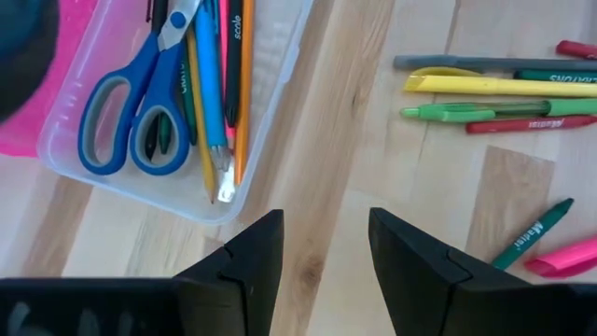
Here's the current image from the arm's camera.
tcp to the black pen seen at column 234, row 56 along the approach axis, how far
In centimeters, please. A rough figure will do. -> To be level with the black pen seen at column 234, row 56, the gripper must still advance 13 centimeters.
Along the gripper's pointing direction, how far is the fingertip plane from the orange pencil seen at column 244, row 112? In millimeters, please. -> Depth-wise, along the approach, the orange pencil seen at column 244, row 112 lies in front of the fingers by 113 millimeters.
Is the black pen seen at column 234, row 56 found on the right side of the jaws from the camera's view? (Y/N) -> N.
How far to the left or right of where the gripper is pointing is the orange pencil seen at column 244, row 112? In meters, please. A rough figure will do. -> The left/right gap between the gripper fingers and the orange pencil seen at column 244, row 112 measures 0.05 meters left.
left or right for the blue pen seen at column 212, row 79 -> From the hand's current position, the blue pen seen at column 212, row 79 is to the left.
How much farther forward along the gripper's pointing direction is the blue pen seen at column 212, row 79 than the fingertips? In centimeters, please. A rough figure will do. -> The approach-axis offset between the TCP and the blue pen seen at column 212, row 79 is 12 centimeters.
